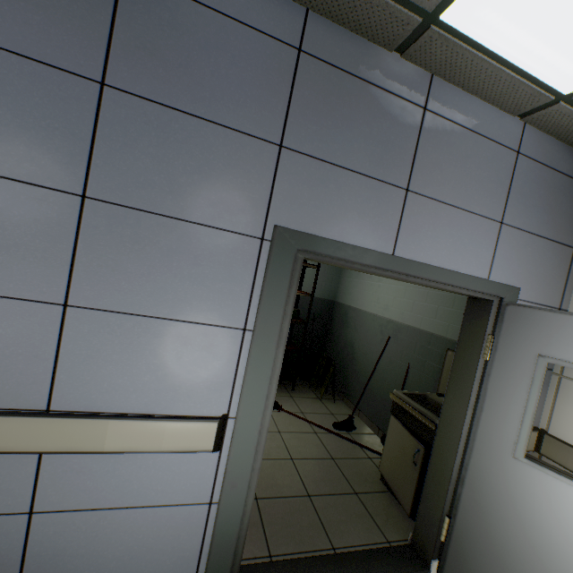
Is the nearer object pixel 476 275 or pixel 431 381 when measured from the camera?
pixel 476 275

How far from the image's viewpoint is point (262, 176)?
147cm

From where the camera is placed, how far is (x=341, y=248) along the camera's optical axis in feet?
5.29

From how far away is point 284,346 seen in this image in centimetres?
160

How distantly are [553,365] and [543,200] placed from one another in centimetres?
132

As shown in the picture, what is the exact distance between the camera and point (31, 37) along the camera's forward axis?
3.76 feet

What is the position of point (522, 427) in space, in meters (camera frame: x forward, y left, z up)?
(1.79, -1.48, -0.88)

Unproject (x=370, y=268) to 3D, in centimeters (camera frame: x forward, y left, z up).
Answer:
(171, -50, 11)

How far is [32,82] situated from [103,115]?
0.86 ft

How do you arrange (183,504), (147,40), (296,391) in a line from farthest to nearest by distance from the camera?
(296,391)
(183,504)
(147,40)

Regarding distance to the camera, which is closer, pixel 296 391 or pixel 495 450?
pixel 495 450

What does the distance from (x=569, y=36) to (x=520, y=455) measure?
226 cm

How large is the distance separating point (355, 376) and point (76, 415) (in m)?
4.13

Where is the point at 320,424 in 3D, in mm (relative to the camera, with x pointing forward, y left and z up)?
(3965, -465, -1914)

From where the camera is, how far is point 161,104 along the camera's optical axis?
131 centimetres

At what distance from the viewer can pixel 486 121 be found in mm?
1860

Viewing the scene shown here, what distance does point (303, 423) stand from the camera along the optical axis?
12.8ft

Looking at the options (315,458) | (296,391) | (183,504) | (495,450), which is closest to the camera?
(183,504)

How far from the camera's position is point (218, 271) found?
146 centimetres

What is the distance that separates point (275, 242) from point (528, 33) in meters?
1.54

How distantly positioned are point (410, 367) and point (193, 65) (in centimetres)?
371

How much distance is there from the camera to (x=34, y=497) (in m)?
1.32

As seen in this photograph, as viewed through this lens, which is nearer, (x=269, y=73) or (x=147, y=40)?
(x=147, y=40)
